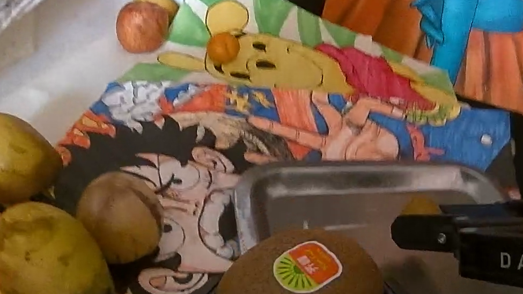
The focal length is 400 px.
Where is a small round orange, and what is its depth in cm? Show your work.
Pixel: (223, 48)
Opposite edges: (206, 48), (240, 48)
Apparent size = 240 - 206 = 34 px
Real size ≈ 3.8 cm
Depth = focal length · real size / apparent size = 400 · 3.8 / 34 = 44.7 cm
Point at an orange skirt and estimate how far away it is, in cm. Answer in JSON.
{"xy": [522, 72], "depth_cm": 76.2}
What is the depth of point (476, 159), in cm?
32.1
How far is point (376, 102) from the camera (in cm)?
33.8
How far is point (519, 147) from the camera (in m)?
0.886
